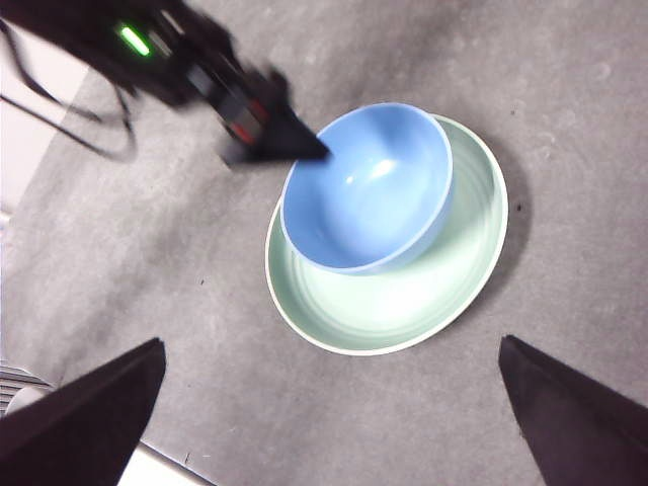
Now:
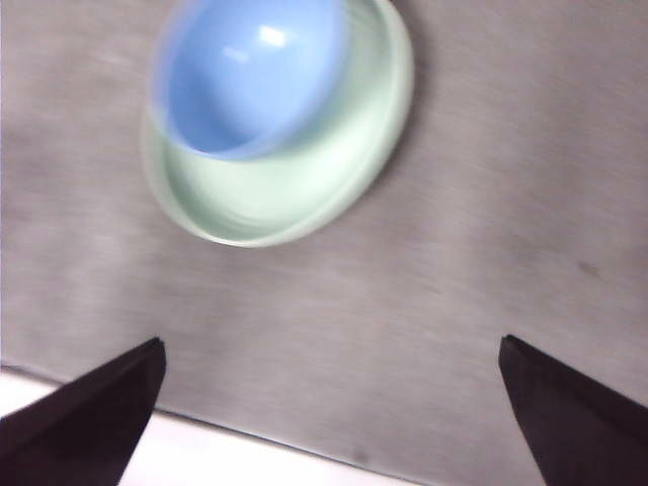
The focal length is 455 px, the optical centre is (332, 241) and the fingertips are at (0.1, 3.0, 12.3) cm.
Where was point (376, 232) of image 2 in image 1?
[464, 361]
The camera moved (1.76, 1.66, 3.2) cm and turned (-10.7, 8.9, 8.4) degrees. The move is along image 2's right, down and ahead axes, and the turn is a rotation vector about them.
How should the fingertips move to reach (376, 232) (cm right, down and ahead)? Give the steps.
Match in image 1: (464, 361)
Lens distortion: small
Without the rotation = (464, 361) rotated by (10.7, -8.9, -8.4) degrees = (397, 257)
Shift in y = 257 - 232 = 25 px
Pixels from centre = 257 - 241 = 16 px
Depth = (focal length × move down - pixels from centre × move ahead) / shift = (455 × 1.66 - 16 × 3.2) / 25 = (755.3 - 51.2) / 25 = 704.1 / 25 = 28.2 cm
Right of the camera = (x - centre x) × depth / focal length = (376 - 332) × 28.2 / 455 = 2.7 cm
Down from the camera = (y - centre y) × depth / focal length = (232 - 241) × 28.2 / 455 = -0.6 cm
Offset = (right, down, depth) - fingertips = (2.7, -0.6, 28.2) - (0.1, 3.0, 12.3) = (2.6, -3.6, 15.9) cm
If I closed now, would that point be between the fingertips? no
